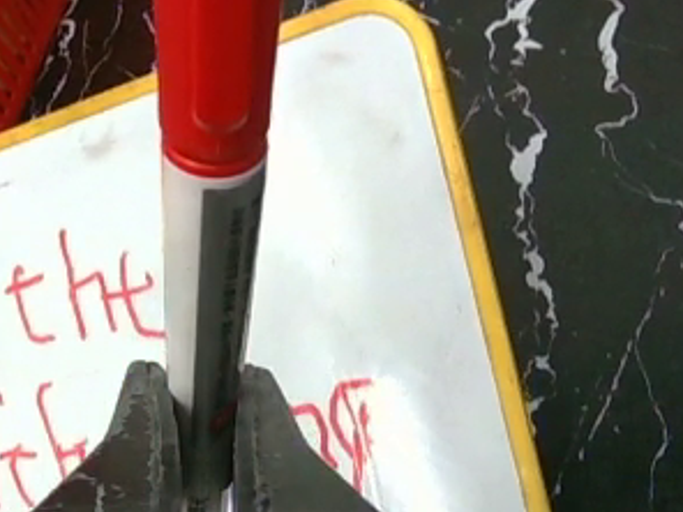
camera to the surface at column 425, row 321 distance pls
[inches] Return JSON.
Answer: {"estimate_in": 10.2}
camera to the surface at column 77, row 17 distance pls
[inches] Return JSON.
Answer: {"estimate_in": 25.1}
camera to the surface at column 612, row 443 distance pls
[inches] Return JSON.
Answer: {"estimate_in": 12.5}
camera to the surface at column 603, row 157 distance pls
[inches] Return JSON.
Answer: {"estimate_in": 15.2}
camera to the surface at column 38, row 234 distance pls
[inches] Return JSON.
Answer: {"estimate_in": 12.0}
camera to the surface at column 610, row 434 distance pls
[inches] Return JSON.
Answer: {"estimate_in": 12.6}
